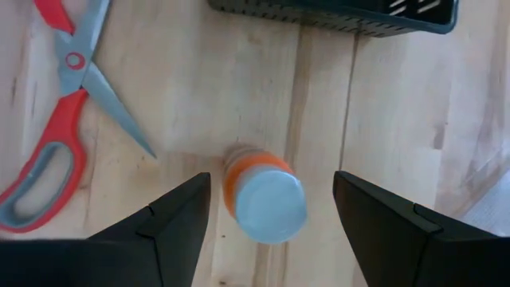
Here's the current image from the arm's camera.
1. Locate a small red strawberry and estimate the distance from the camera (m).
not in the image
2. Could you tell me how far to the left or right the cap at (270, 209) is from the fingers (m)?
left: 0.004
